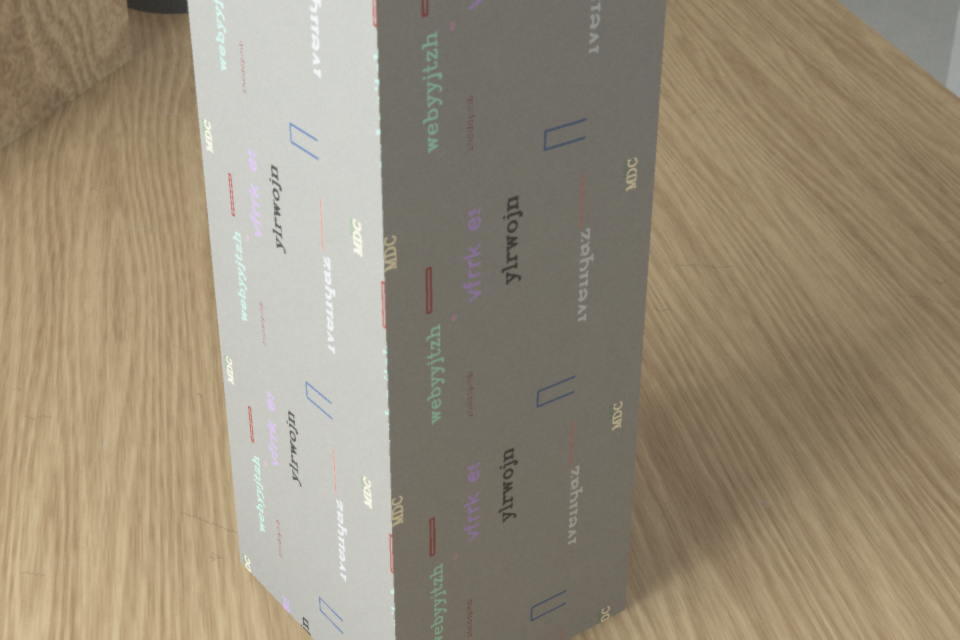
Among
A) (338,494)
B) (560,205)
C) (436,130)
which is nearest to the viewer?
(436,130)

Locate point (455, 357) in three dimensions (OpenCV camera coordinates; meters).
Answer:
(-0.005, 0.008, 0.312)

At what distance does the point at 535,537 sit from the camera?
35.3 cm

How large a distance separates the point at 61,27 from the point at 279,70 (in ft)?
1.302

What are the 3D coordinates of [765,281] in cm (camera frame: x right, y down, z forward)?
(10.1, -1.4, 53.9)

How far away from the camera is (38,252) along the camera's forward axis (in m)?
0.556

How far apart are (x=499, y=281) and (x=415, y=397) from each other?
2.9 centimetres

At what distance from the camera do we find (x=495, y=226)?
304mm

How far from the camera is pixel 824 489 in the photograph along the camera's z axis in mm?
433

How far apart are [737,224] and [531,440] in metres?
0.263

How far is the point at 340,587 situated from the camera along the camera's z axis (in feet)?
1.160

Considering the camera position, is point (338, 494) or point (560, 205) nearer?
point (560, 205)

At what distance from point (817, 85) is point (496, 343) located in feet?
1.407

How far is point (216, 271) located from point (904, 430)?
220 mm

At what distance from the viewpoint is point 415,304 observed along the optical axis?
0.299 metres

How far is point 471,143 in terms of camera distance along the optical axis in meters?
0.291

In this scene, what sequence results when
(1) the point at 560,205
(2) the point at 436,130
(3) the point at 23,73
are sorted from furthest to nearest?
1. (3) the point at 23,73
2. (1) the point at 560,205
3. (2) the point at 436,130

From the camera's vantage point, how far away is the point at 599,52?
0.989 feet

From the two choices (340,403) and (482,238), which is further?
(340,403)

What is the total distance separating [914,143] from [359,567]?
392mm

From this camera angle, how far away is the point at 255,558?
0.393m

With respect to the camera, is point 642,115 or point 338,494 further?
point 338,494

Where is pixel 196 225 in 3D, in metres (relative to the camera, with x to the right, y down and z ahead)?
(-0.107, -0.036, 0.575)
